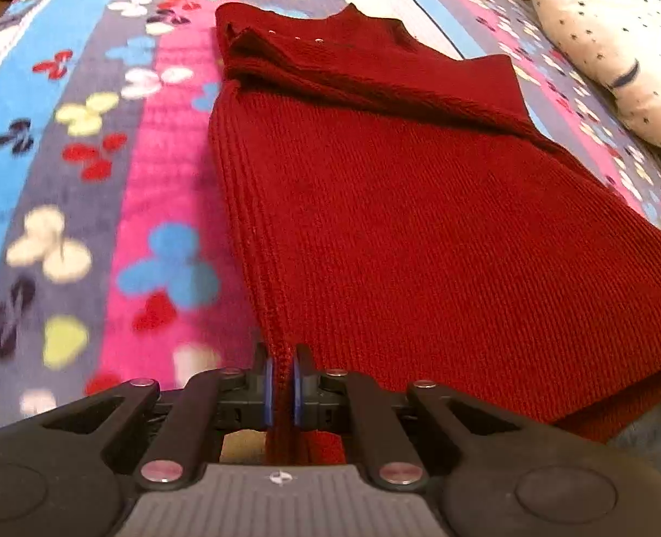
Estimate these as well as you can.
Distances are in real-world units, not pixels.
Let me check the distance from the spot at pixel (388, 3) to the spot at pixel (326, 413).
840 mm
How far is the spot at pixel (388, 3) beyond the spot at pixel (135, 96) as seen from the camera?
344 mm
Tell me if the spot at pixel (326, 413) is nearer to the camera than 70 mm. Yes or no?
no
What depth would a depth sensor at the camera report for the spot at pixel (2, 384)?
201 mm
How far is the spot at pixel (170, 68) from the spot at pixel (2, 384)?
369 mm
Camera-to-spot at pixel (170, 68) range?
396 mm
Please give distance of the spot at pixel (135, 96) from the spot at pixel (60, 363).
277 mm
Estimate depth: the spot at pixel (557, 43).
987 mm
